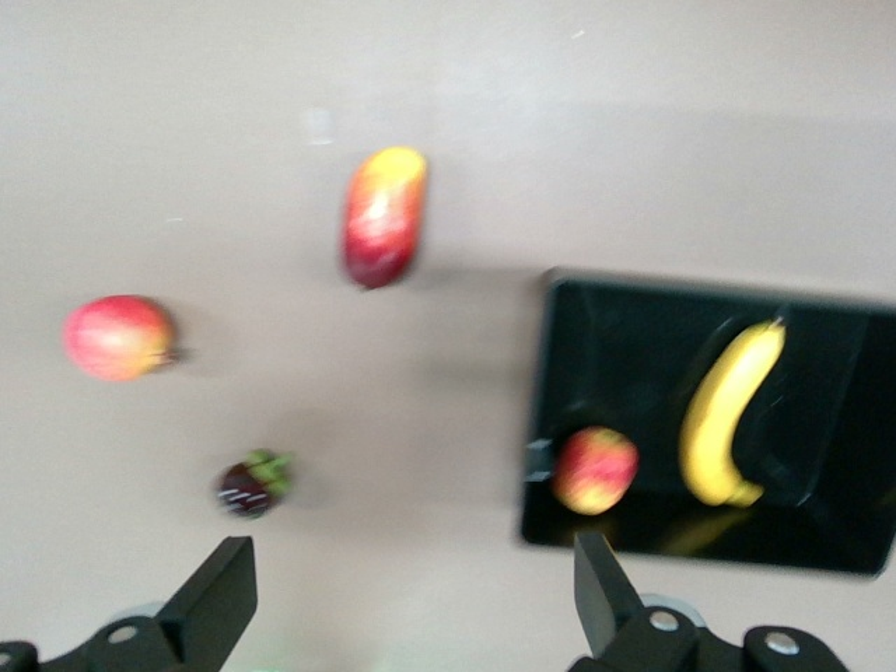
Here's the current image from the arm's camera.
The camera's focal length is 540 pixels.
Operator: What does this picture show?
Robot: A slightly blurry view of a pale surface with several fruits on it, a dark tray holding a banana and a red-yellow fruit, and two black gripper fingers at the bottom edge.
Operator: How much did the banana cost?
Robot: I can't tell the banana's price from a photo.
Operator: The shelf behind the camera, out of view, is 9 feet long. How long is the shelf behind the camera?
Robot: The shelf is 9 feet long.
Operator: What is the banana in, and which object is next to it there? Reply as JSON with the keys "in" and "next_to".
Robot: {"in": "dark tray", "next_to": "red and yellow fruit"}
Operator: In the camera on the hand, the elongated red-yellow fruit near (382, 214) is how much up or down from the gripper center line, in inches? Number only. Positive means up.
Robot: +5.5
Operator: How far forward, along the gripper's axis, is the elongated red-yellow fruit near (382, 214) from the tips of the jaws, in inches? Number only.
Robot: 11.3
Operator: how far is the pink-red fruit near (119, 336) away from the gripper tips
In inches, please. Number only.
Robot: 16.7
